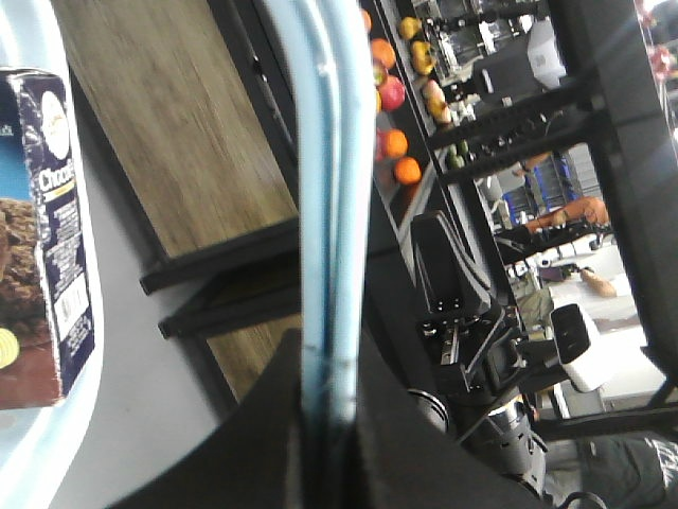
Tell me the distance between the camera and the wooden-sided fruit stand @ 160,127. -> It's 122.3 cm away.
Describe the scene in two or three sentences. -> This is a tilted view of what looks like a grocery store, with colourful fruit displayed on stands that have wooden panels and black frames. A light blue strip runs down the middle to a dark gripper at the bottom. At the left, a dark printed package sits inside something light blue, above a grey floor.
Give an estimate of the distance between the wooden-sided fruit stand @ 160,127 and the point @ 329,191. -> Estimated: 122.8 cm.
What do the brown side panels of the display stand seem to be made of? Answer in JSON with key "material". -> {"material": "wood"}
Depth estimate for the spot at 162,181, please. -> The camera is 127.3 cm from the spot at 162,181.
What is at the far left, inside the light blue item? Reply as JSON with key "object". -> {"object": "dark printed food box"}
